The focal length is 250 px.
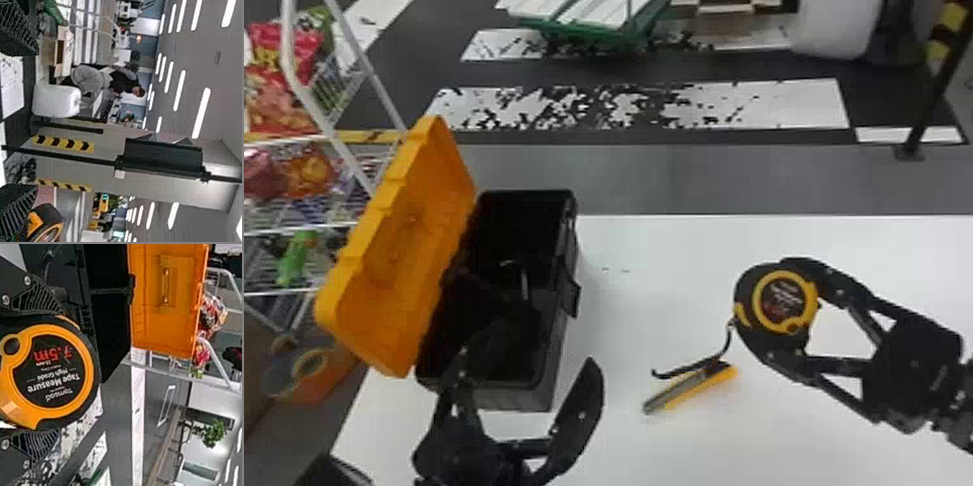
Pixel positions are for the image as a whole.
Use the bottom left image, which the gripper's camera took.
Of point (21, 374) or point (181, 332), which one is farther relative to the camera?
point (181, 332)

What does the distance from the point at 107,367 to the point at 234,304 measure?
5052mm

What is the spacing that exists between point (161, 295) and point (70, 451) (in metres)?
2.128

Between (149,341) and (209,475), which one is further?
(209,475)

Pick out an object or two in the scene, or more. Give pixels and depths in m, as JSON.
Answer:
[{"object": "tape measure", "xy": [48, 372], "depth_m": 0.152}]

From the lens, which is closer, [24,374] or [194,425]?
[24,374]

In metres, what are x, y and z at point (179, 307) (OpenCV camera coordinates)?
(0.149, -0.145, 0.636)

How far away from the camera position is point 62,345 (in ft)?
0.521

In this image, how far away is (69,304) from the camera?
0.494 m

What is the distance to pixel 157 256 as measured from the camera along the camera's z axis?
1.956ft

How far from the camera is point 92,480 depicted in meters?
2.558

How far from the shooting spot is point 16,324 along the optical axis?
0.145 m

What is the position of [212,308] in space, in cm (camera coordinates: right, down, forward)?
(50.9, -31.3, 137.9)

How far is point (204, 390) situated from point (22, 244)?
9510 millimetres

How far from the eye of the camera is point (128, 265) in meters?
0.585

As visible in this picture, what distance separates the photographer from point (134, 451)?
4570mm

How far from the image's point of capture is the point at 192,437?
382.06 inches

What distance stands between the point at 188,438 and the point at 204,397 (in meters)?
1.666
